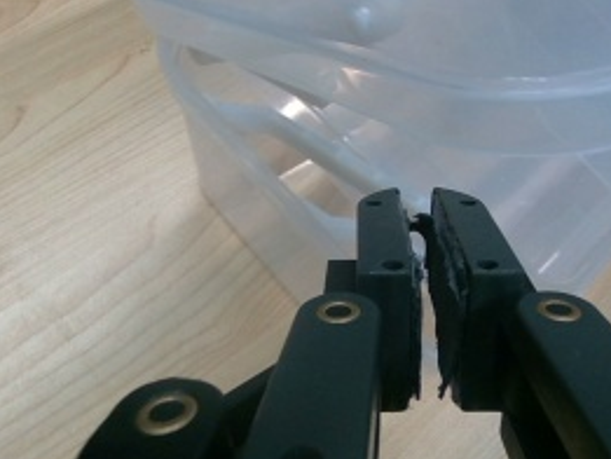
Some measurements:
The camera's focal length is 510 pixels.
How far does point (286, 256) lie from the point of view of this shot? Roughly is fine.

10 inches

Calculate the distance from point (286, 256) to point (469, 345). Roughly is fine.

7 inches

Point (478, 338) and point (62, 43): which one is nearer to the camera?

point (478, 338)

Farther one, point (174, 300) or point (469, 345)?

point (174, 300)

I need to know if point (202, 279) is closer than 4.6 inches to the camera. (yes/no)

no

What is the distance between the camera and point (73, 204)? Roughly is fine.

11 inches

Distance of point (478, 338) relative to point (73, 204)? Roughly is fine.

10 inches

